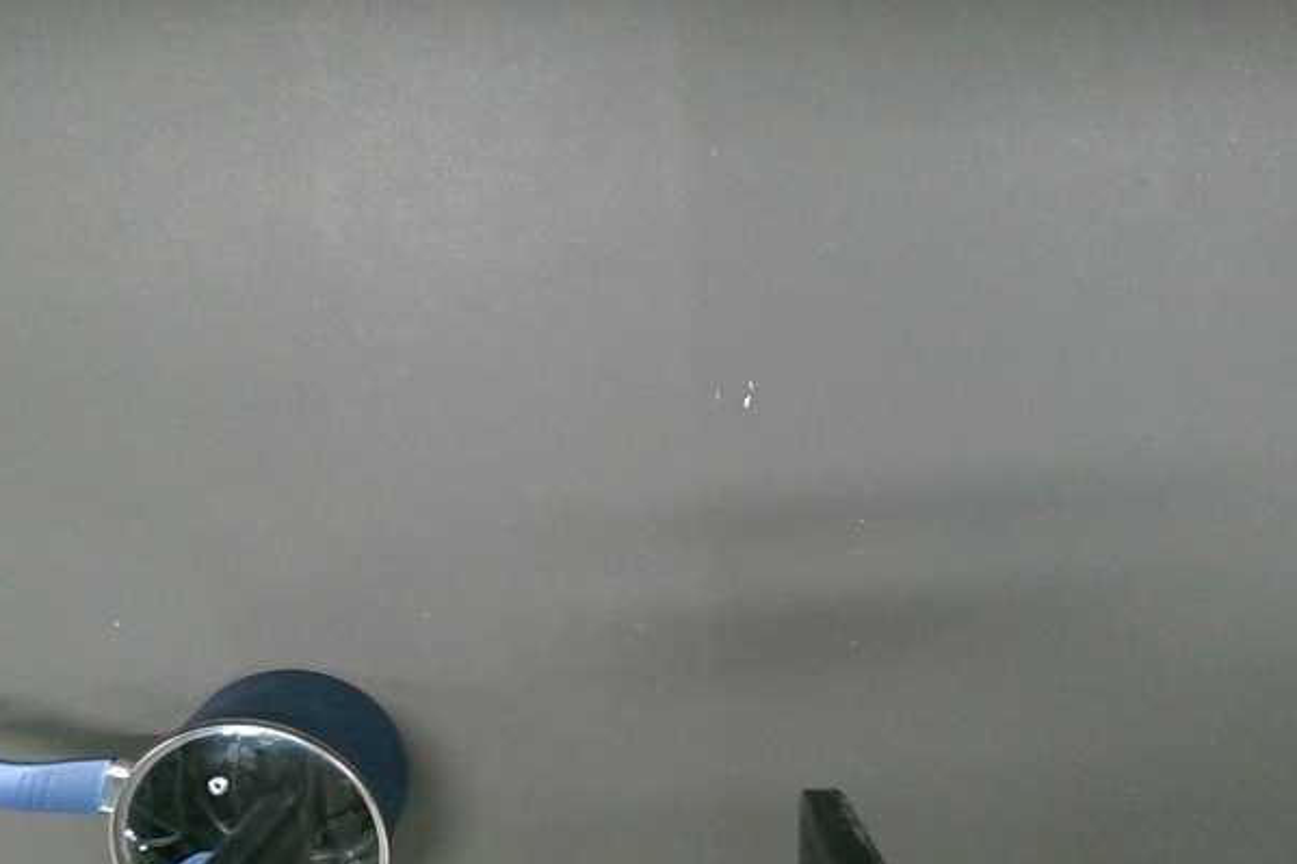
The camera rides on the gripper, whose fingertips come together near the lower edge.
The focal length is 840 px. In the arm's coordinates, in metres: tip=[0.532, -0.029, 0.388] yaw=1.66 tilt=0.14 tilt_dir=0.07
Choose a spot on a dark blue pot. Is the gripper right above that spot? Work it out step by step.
Dark blue pot: pixel (345, 726)
Where the gripper would land: (595, 486)
Offset right in the picture ≈ -0.166 m
Offset up in the picture ≈ -0.149 m
Picture right, in the arm's axes = (cos(yaw), sin(yaw)) = (cos(1.66), sin(1.66)) = (-0.089, 0.996)
Picture up, in the arm's axes = (-sin(yaw), cos(yaw)) = (-0.996, -0.089)
Move = offset right · picture right + offset up · picture up = -0.166 · (-0.089, 0.996) + (-0.149) · (-0.996, -0.089) = (0.163, -0.152) m
New position = tip + move = (0.532, -0.029) + (0.163, -0.152) = (0.695, -0.181) m
Distance to move = √(0.163² + (-0.152)²) = 0.223 m
Lined up (within 0.02 m)? 0.223 ≥ 0.02, so no
